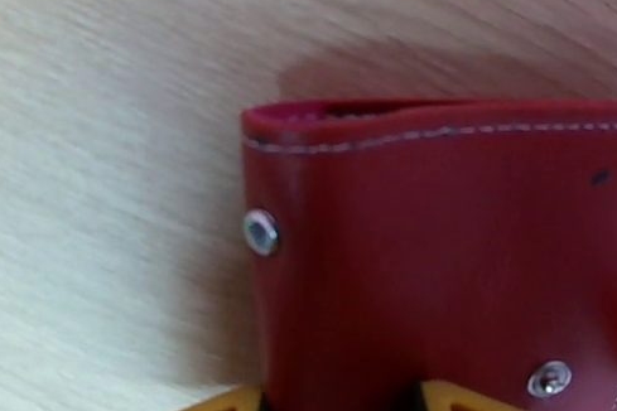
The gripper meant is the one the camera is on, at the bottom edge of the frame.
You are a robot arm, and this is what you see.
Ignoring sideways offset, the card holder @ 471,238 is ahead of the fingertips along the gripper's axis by 6 mm.
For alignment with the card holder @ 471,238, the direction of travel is right.
